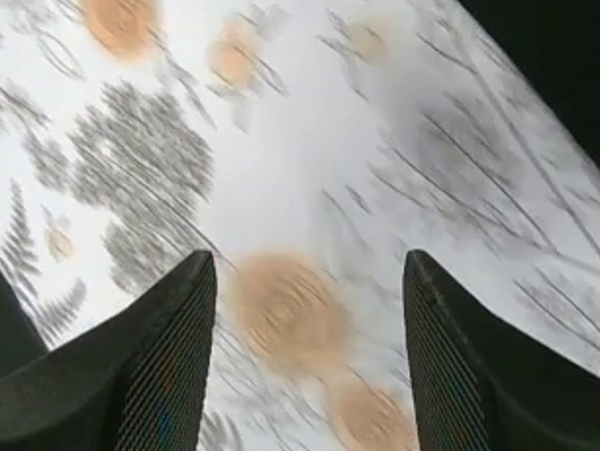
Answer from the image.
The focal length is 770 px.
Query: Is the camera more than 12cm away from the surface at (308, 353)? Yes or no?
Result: Yes.
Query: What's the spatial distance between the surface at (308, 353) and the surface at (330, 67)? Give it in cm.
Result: ~8.9cm.
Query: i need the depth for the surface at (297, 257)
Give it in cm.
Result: ~22.7cm.
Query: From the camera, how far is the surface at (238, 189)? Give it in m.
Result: ~0.229m.
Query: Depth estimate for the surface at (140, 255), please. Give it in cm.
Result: ~25.8cm.
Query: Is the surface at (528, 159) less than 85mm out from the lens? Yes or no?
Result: No.
